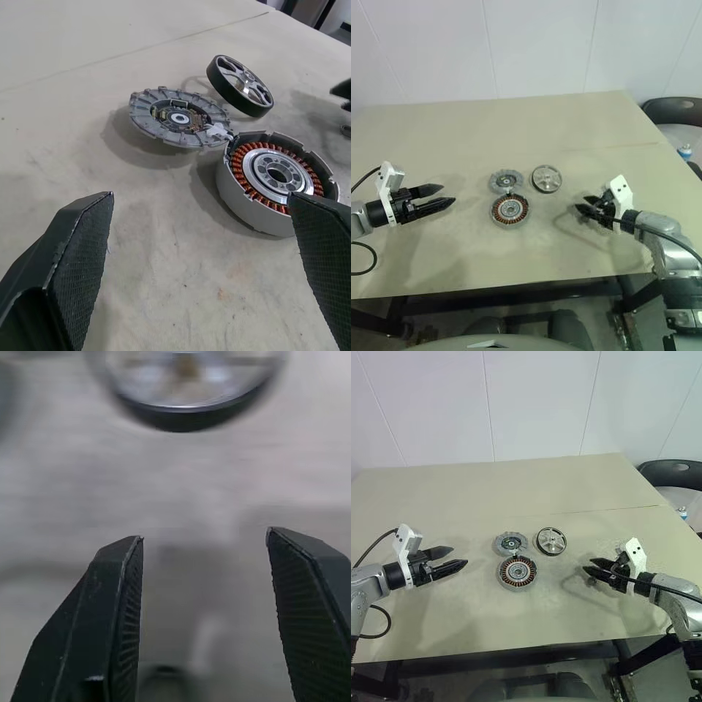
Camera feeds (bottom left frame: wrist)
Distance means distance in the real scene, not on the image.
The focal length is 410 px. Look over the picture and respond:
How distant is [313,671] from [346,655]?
0.012m

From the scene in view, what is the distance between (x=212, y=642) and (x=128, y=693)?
0.113ft

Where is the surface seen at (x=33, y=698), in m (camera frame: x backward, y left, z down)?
(-0.058, 0.020, 0.024)

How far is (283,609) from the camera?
3.54 inches

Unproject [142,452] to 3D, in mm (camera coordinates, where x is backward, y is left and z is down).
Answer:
(-148, 12, -27)

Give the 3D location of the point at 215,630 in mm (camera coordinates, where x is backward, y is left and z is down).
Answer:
(-104, -10, 26)

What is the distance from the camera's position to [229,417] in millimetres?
148

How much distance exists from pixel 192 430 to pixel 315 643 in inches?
3.85

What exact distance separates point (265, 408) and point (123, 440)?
0.053 metres

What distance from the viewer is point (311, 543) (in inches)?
3.39

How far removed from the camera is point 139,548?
9.4 centimetres

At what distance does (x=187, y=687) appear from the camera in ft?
0.325

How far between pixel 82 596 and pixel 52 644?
0.010 meters

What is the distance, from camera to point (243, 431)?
5.71 inches

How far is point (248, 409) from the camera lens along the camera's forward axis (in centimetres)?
15.0

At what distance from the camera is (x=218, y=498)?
0.432 feet

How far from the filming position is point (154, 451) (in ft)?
0.482
